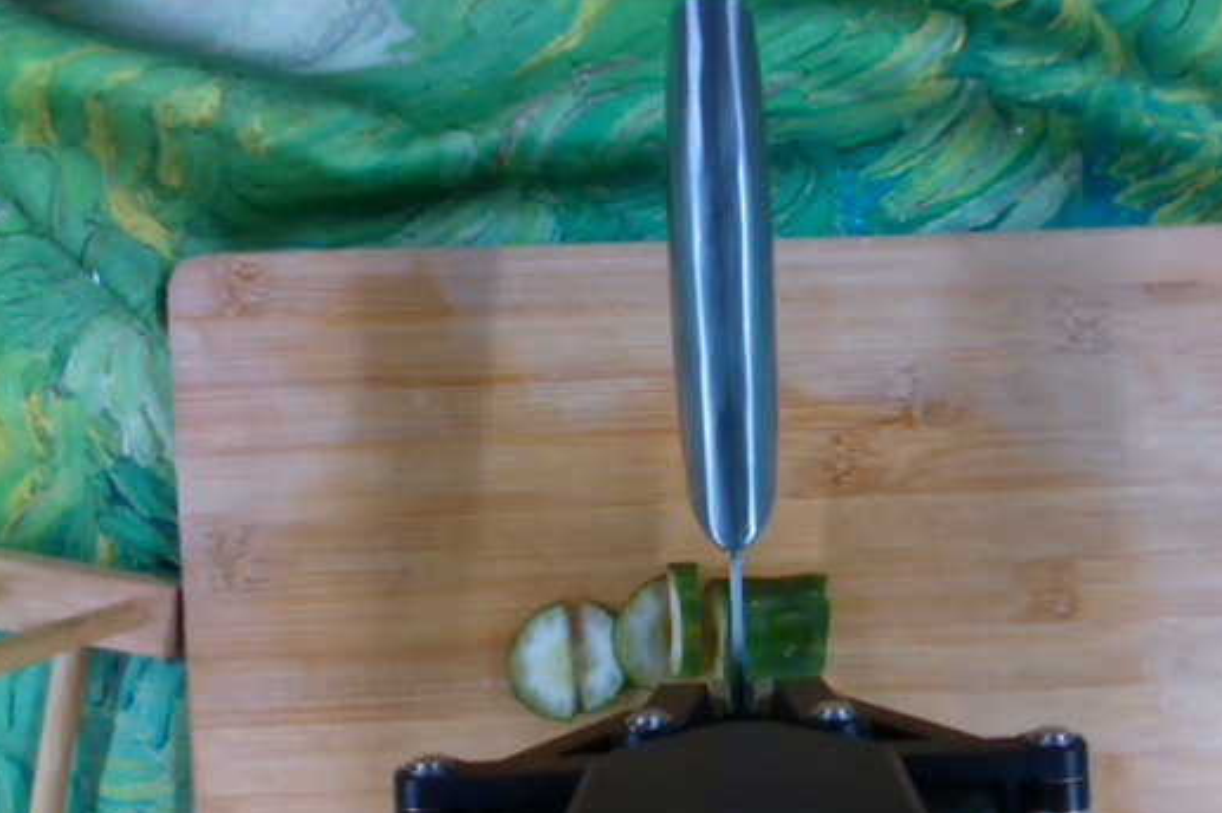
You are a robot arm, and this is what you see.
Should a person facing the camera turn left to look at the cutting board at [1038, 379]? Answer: yes
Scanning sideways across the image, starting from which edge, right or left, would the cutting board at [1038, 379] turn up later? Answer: left
